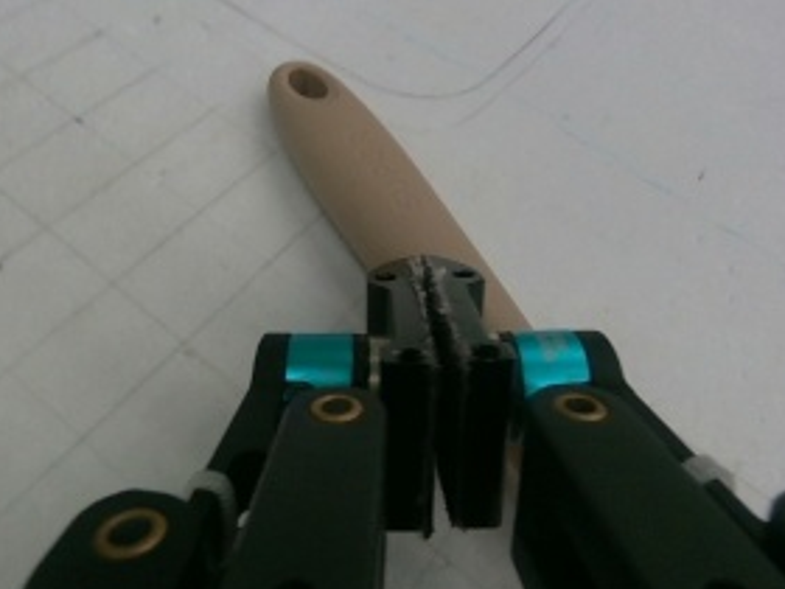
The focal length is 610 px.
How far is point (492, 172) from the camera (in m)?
0.149
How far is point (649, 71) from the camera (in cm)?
17.7
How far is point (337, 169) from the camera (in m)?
0.119
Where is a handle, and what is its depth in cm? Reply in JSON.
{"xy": [393, 225], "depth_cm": 10.6}
